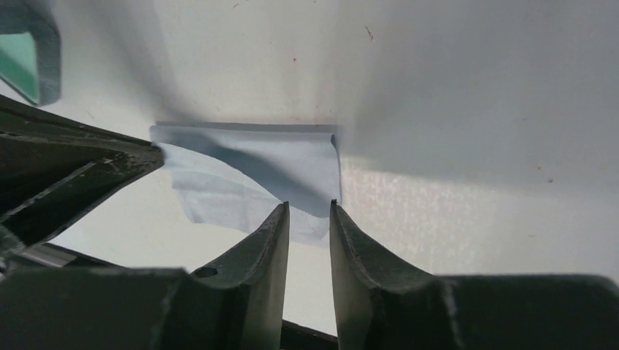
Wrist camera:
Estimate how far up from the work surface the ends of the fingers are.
0.035 m
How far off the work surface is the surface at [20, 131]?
0.084 m
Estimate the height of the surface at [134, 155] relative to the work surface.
0.040 m
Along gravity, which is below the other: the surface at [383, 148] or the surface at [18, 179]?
the surface at [383, 148]
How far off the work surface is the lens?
0.147 m
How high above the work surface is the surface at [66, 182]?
0.072 m
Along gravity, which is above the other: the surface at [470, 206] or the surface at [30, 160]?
the surface at [30, 160]
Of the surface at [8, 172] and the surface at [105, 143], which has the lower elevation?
the surface at [105, 143]
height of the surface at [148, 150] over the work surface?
0.032 m
